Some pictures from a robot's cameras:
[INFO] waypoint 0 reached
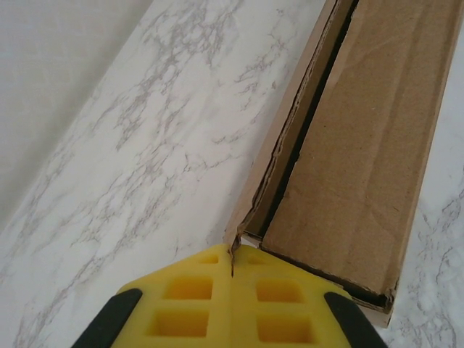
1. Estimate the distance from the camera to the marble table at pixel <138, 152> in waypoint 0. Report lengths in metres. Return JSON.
{"estimate_m": 0.427}
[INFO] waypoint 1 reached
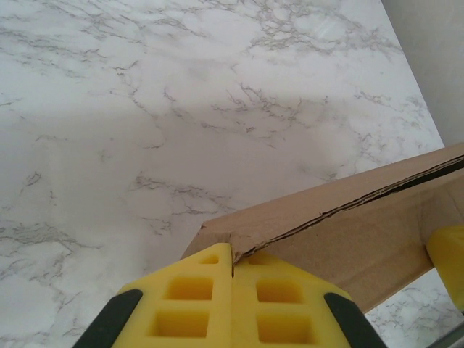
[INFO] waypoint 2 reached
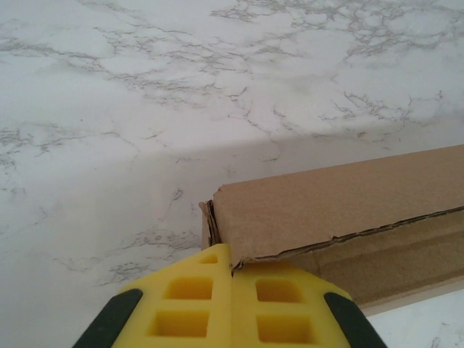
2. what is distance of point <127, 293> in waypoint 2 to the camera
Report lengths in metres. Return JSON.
{"estimate_m": 0.063}
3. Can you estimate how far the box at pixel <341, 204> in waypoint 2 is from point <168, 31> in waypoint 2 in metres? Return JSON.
{"estimate_m": 0.357}
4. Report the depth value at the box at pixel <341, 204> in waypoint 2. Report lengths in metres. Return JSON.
{"estimate_m": 0.100}
